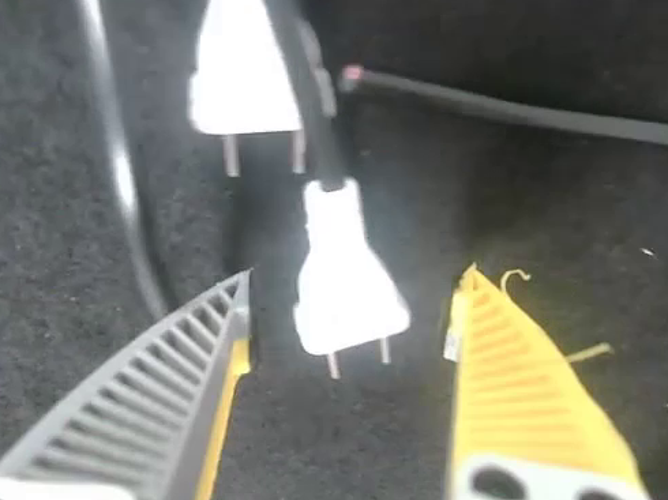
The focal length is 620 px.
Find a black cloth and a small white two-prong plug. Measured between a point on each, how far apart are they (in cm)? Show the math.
Black cloth: pixel (6, 155), depth: about 11.0 cm
Small white two-prong plug: pixel (352, 293), depth: about 12.3 cm
Offset in the image plane: about 6.7 cm
Depth offset = 12.3 - 11.0 = 1.3 cm
Straight-line distance = sqrt(offset in the image plane^2 + depth offset^2) = sqrt(6.7^2 + 1.3^2) = 6.8 cm
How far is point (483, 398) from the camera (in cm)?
9.1
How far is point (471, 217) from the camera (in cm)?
13.0
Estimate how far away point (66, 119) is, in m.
0.107
